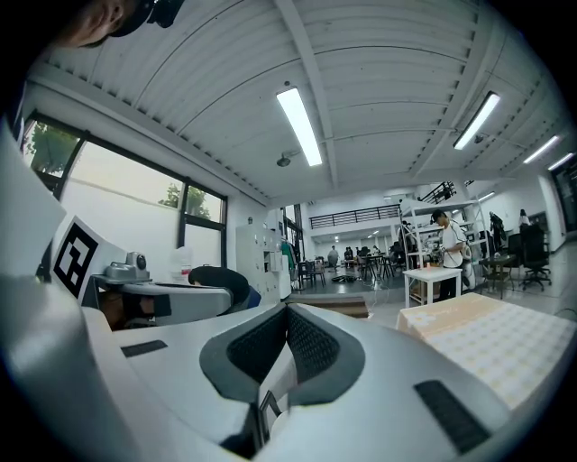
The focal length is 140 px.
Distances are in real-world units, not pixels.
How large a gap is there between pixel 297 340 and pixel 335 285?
393.2 centimetres

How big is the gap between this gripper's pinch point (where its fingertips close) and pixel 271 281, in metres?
2.66

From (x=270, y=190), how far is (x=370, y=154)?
2232 millimetres

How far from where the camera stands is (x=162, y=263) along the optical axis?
54.47 inches

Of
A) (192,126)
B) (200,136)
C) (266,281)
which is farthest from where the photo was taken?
(266,281)

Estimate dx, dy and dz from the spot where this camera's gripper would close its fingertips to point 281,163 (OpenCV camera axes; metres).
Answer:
(-0.077, -1.009, 1.595)

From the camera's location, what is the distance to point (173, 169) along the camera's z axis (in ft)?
5.01

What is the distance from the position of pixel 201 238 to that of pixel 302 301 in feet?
7.72

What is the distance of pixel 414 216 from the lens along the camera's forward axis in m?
1.90

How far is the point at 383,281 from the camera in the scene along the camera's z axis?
117.39 inches

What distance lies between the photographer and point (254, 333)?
0.232ft

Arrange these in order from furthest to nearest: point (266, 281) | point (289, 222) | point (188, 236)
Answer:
1. point (289, 222)
2. point (266, 281)
3. point (188, 236)

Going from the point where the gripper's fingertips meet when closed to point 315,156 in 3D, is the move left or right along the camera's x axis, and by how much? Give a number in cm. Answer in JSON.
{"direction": "right", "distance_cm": 38.0}

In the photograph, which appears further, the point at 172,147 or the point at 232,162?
the point at 232,162

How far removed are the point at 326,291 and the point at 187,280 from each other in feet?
9.57

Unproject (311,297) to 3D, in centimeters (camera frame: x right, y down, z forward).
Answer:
(54.2, 144.0, 295.2)

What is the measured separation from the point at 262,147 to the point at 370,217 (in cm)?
387.9

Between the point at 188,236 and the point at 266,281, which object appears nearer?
the point at 188,236

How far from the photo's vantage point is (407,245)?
2.30m

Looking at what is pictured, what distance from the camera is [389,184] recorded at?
2560 mm

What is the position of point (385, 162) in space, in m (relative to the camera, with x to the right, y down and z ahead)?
(1.938, -1.434, 2.178)

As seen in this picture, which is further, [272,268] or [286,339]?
[272,268]

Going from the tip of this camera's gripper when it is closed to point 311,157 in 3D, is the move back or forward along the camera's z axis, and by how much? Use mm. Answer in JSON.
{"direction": "forward", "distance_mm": 1560}

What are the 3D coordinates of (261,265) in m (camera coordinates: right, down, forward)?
(-0.462, 0.548, 2.356)

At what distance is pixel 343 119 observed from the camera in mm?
1375

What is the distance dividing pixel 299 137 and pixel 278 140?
531 millimetres

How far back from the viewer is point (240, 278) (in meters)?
1.16
